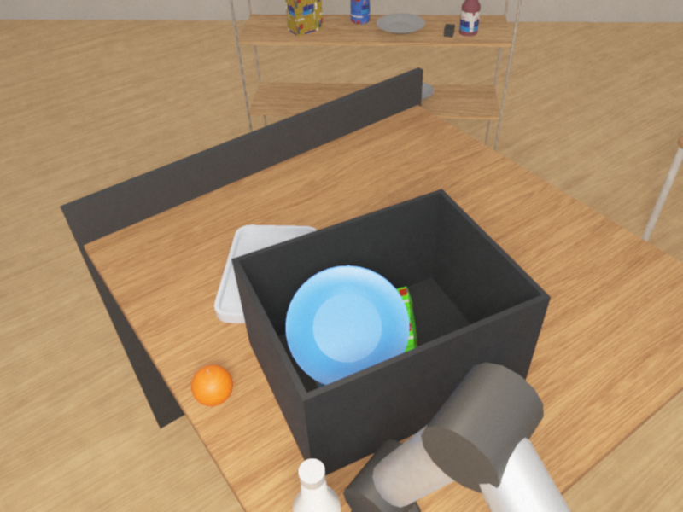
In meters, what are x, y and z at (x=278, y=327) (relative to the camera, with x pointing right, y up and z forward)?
(-0.117, -0.132, 1.127)

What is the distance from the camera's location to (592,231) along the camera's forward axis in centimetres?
133.1

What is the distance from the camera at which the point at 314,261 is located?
1.06 m

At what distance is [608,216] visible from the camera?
8.307ft

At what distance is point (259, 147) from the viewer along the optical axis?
4.895 feet

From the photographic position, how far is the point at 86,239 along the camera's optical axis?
4.423 feet

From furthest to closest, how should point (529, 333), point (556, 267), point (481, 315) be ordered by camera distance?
point (556, 267), point (481, 315), point (529, 333)

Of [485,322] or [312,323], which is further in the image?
[312,323]

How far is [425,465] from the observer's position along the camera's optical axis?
2.025 feet

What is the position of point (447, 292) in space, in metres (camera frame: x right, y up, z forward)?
(0.209, -0.071, 1.195)

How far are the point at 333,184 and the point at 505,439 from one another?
40.65 inches

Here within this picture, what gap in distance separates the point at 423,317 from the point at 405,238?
16.0cm

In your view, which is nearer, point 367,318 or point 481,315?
point 367,318

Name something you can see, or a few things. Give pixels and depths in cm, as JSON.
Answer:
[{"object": "plate", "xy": [345, 322], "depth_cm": 99.2}]

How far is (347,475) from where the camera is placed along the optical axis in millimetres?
940

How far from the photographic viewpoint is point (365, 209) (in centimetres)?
141.2

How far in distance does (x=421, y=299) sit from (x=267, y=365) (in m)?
0.36

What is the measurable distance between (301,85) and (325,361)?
5.193ft
